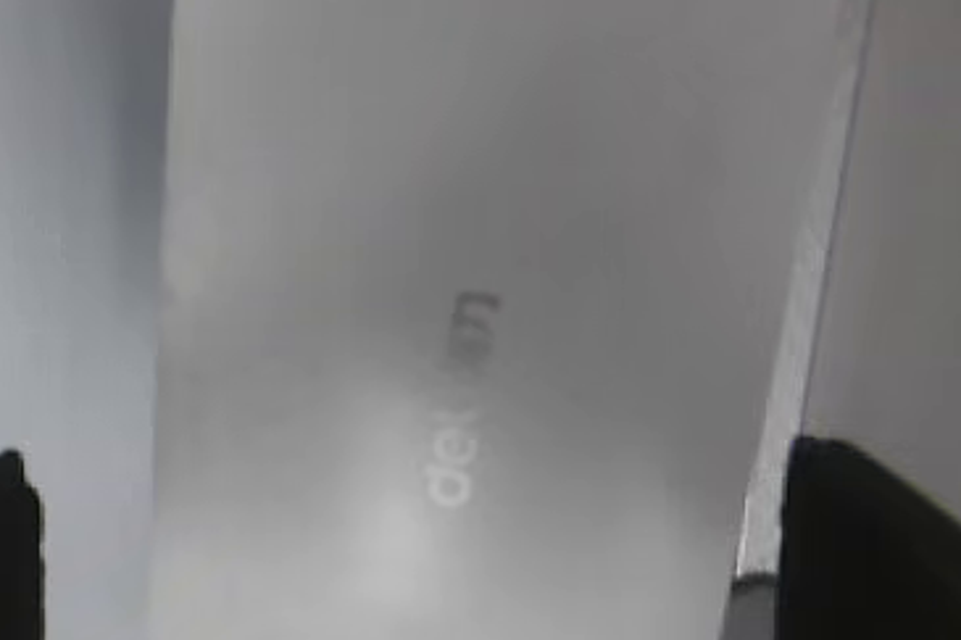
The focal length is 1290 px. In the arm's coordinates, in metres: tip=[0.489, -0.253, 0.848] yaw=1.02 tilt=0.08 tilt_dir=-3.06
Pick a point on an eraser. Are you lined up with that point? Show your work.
Eraser: at (491, 288)
Spot straight below the gripper: (408, 436)
Offset right in the image ≈ 0.008 m
Offset up in the image ≈ 0.017 m
Image right, in the arm's axes = (cos(yaw), sin(yaw)) = (cos(1.02), sin(1.02)) = (0.523, 0.852)
Image up, in the arm's axes = (-sin(yaw), cos(yaw)) = (-0.852, 0.523)
Move = offset right · image right + offset up · image up = 0.008 · (0.523, 0.852) + 0.017 · (-0.852, 0.523) = (-0.010, 0.016) m
New position = tip + move = (0.489, -0.253) + (-0.010, 0.016) = (0.479, -0.237) m
Distance to move = √((-0.010)² + 0.016²) = 0.019 m
Lined up (within 0.02 m)? 0.019 < 0.02, so yes
